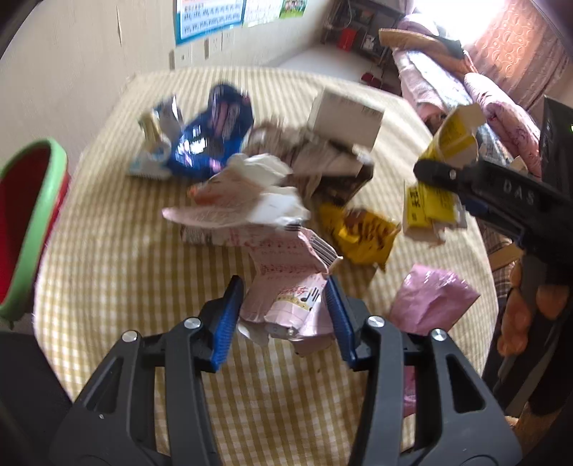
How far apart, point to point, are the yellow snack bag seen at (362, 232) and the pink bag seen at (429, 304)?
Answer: ~8 centimetres
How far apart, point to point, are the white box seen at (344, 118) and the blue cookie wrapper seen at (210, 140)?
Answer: ~12 centimetres
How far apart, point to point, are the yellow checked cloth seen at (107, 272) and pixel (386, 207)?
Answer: ~27 centimetres
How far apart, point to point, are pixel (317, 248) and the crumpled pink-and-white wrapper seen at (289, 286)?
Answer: ~3 centimetres
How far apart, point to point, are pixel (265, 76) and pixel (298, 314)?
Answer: ~35 centimetres
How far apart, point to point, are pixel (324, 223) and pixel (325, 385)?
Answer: ~13 centimetres
